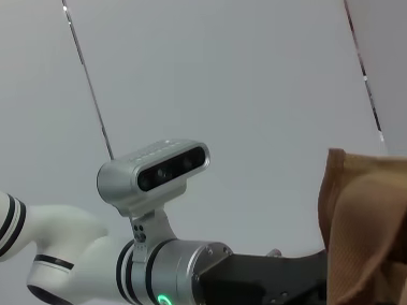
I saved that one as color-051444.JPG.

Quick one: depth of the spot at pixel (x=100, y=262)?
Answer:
That's 61.6 centimeters.
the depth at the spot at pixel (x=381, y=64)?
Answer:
Around 98.0 centimeters.
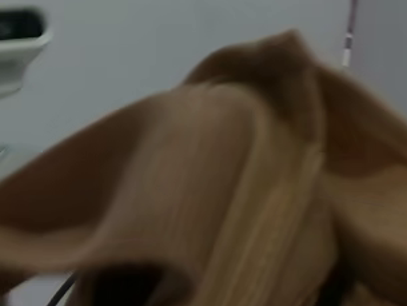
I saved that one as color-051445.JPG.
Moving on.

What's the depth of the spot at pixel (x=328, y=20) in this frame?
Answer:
88.9 centimeters, roughly.
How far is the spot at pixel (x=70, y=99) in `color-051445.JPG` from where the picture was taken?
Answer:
It's about 80.8 centimeters away.
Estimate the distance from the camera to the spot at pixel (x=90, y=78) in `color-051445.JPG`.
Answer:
Approximately 81.3 centimeters.
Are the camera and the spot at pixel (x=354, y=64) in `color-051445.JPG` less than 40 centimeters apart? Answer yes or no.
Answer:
No.
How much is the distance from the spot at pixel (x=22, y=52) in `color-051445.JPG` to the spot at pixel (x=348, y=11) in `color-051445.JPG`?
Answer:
60.3 centimeters
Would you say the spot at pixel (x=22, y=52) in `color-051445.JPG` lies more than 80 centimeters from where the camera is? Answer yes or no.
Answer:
No.
